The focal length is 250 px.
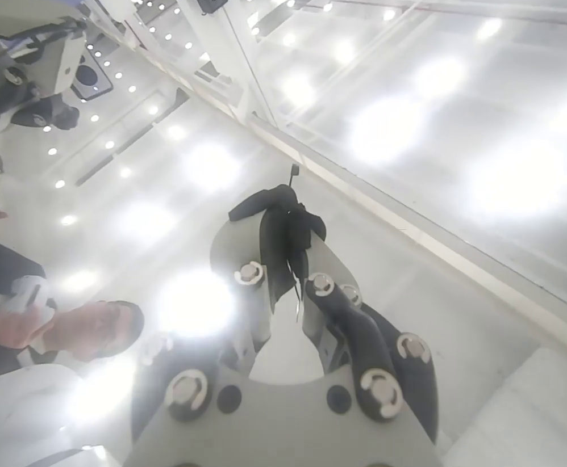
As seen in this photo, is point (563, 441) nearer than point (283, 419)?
No

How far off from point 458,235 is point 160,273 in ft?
14.607

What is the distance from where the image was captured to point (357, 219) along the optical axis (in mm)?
3797

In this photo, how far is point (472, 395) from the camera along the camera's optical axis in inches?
116.44

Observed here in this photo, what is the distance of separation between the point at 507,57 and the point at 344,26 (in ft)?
9.578

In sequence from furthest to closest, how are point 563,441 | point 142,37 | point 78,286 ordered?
point 142,37
point 78,286
point 563,441

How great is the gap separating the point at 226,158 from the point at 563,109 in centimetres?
477.3

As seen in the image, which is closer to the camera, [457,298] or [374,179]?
[457,298]

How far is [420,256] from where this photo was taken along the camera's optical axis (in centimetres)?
342.8

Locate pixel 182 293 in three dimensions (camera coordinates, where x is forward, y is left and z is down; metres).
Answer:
(4.109, 1.590, 0.919)

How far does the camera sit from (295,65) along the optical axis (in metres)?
4.905

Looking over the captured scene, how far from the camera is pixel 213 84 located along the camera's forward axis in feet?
17.386

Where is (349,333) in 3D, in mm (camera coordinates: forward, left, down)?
(78, -20, 30)

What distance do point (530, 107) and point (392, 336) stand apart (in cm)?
432.3

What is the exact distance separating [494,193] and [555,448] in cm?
257.2

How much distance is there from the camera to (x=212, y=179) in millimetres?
4763

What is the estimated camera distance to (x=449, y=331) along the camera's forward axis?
3.137m

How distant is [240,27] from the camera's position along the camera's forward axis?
415.9 centimetres

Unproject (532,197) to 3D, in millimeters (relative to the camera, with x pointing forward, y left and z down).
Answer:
(2694, -2755, -405)

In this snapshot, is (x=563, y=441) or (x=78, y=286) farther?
(x=78, y=286)

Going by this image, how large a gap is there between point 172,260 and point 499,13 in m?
6.088

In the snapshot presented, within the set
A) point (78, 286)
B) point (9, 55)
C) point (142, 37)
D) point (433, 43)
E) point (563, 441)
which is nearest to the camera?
point (9, 55)

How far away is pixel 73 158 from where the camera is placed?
17.823 ft
